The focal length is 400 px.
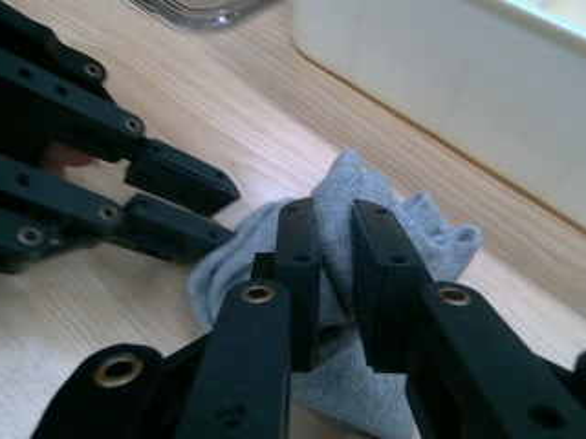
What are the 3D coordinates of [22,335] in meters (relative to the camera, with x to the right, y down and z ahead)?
(-0.097, 0.042, 0.143)

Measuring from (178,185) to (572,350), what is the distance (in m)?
0.17

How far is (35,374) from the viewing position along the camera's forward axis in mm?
137

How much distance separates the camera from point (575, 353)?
0.499ft

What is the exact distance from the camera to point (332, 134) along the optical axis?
0.20m

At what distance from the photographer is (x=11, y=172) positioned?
10.6 centimetres

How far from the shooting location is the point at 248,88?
0.22m

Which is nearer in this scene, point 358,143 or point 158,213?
point 158,213

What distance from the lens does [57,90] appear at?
0.13 metres

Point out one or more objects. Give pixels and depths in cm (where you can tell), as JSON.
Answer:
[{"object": "white compartment box", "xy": [499, 101], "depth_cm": 16.6}, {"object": "soft grey sock", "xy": [425, 242]}]

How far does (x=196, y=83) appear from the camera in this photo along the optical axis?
0.22 metres

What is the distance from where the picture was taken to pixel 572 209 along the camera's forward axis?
0.17 metres

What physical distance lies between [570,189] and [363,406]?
13.5 cm

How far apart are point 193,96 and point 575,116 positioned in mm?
175

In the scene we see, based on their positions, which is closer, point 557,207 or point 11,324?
point 11,324

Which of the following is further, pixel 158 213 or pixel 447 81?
pixel 447 81

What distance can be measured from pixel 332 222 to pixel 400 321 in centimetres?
3.5

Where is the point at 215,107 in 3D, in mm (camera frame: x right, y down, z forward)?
(-41, -59, 209)
